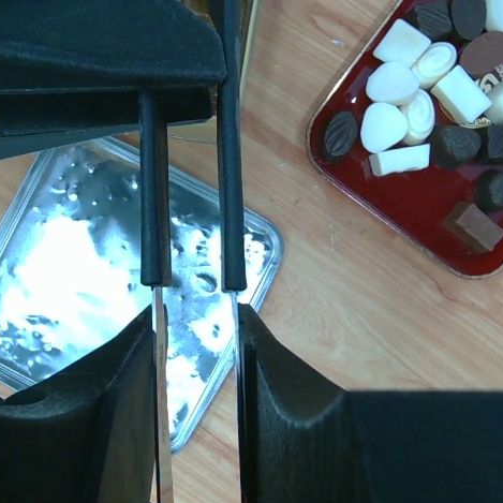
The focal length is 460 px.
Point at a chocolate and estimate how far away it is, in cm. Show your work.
Pixel: (486, 50)
Edge pixels: (475, 39), (496, 65)
Size in pixels = √((496 − 475)² + (65 − 39)²) = 33 px
Physical size ≈ 2.4 cm
Distance = focal length × physical size / size in pixels = 460 × 2.4 / 33 = 33.5 cm
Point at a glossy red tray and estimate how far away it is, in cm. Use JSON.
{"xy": [411, 198], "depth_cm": 33.1}
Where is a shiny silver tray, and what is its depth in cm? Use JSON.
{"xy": [57, 294], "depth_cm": 33.0}
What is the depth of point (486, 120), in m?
0.328
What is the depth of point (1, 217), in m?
0.332
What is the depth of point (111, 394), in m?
0.077
